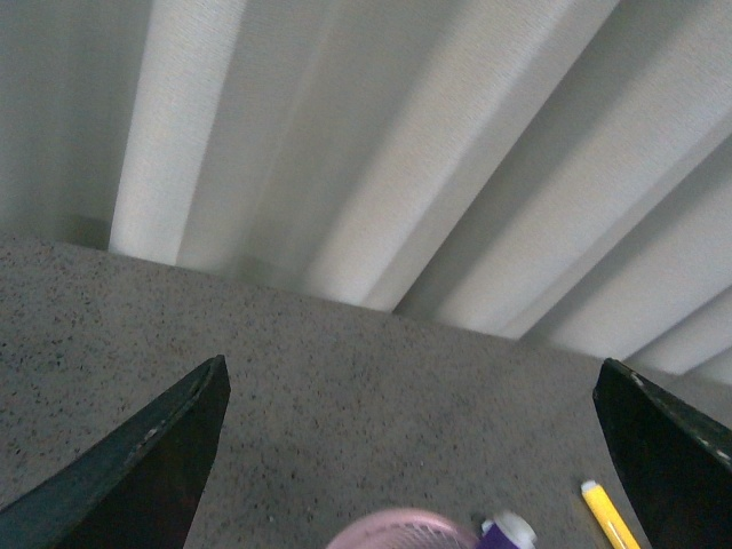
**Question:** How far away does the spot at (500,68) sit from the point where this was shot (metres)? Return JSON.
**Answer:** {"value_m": 0.269}

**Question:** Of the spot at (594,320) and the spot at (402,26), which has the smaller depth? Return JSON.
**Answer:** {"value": "spot at (402,26)"}

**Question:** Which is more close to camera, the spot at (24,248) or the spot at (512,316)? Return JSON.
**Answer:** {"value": "spot at (24,248)"}

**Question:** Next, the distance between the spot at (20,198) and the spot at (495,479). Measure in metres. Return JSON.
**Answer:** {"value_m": 0.386}

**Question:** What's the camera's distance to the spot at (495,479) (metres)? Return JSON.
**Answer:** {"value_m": 0.335}

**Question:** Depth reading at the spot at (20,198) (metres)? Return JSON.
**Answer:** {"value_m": 0.303}

